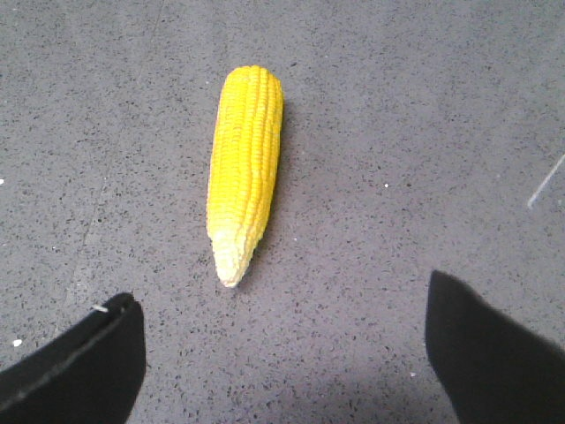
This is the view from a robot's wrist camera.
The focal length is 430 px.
Input: How far from the camera would you say pixel (286, 93) is? [centimetres]
Output: 40.0
Input: how much behind pixel (45, 387) is pixel (77, 89)
[centimetres]
Output: 32.2
Input: Please tell me whether pixel (33, 197) or pixel (320, 109) is farther from the camera.
Output: pixel (320, 109)
